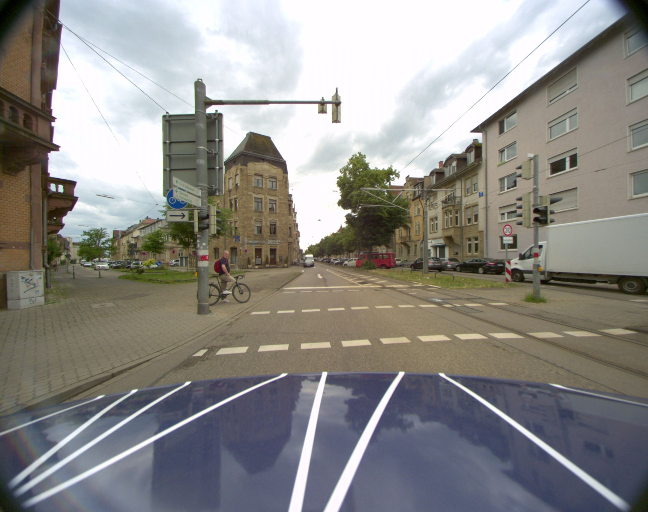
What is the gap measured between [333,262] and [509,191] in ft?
125

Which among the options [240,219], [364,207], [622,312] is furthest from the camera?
[240,219]

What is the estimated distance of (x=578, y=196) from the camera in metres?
16.3

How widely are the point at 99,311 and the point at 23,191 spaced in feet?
13.8

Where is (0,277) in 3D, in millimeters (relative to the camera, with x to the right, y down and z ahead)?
(-8886, 531, 6231)

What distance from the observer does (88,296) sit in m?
9.27

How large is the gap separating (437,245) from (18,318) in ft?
121

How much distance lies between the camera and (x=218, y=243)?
3737cm

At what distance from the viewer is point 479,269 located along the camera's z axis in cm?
1983

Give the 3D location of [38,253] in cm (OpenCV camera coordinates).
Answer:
(-899, -16, 712)

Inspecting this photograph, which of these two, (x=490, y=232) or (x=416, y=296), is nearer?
(x=416, y=296)

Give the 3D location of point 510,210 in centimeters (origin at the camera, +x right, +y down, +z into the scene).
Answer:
(1772, -463, 2177)

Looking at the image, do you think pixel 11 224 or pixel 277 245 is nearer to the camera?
pixel 11 224

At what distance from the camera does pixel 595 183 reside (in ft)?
50.4

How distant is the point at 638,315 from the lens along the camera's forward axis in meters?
5.94

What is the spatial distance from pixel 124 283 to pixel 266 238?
20.4 metres

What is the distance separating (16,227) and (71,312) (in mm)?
2950

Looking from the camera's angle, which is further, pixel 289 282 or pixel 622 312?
pixel 289 282

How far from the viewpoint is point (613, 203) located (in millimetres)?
14448

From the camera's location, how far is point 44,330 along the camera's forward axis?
5080mm

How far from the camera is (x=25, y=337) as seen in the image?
15.1 ft

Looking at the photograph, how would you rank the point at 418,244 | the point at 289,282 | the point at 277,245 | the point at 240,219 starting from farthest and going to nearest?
the point at 418,244 → the point at 277,245 → the point at 240,219 → the point at 289,282

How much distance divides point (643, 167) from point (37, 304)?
28457 millimetres
